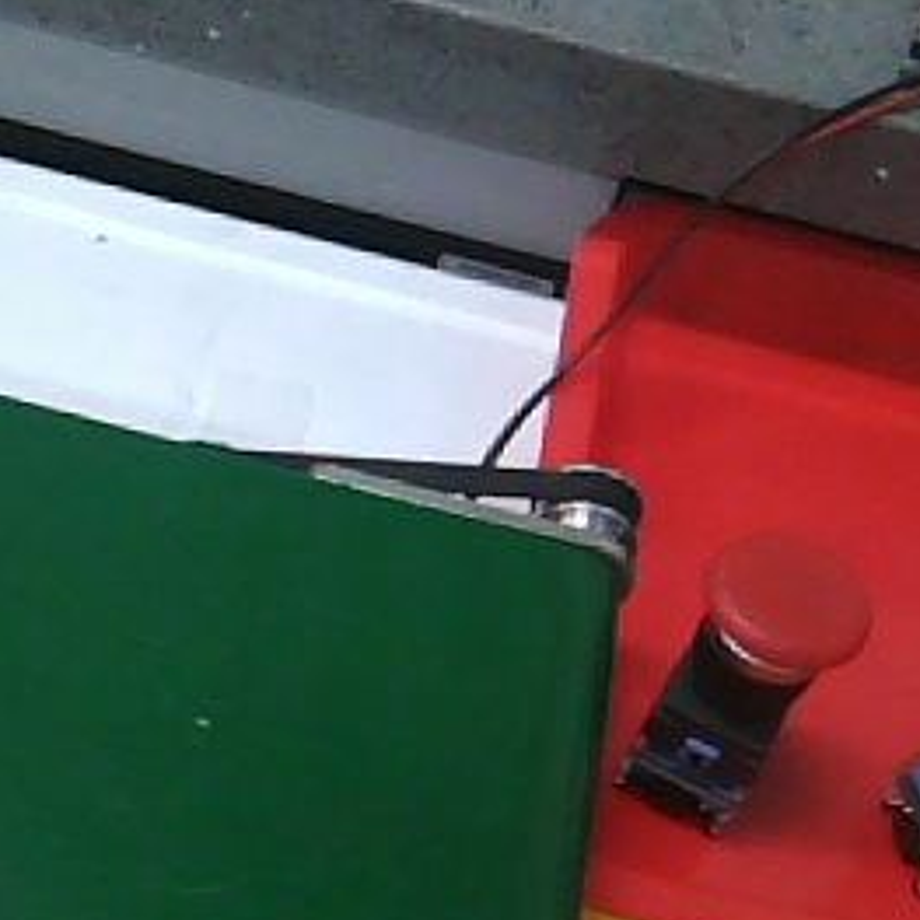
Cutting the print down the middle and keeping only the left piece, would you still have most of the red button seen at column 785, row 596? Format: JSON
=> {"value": "no"}
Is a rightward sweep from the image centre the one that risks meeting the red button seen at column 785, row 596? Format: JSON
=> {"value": "yes"}
